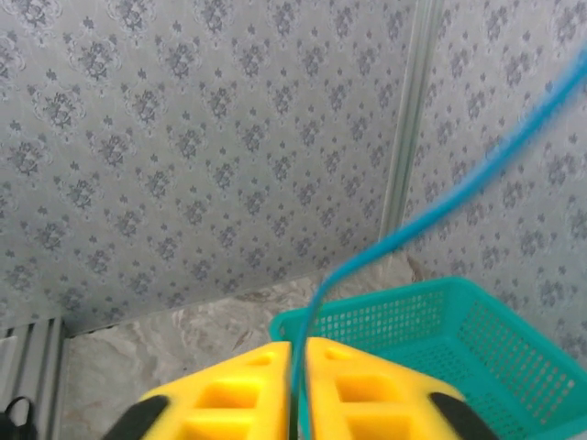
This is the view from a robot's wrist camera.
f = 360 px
Question: How far away from the viewer does pixel (526,177) sit? Measure in m. Return JSON.
Answer: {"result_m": 0.584}

Question: Which one is more distant from the lens: pixel (360,232) or pixel (559,170)? Return JSON.
Answer: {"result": "pixel (360,232)"}

Question: Pixel (559,170) from pixel (480,305), distance? Measure in m. Return JSON.
Answer: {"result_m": 0.237}

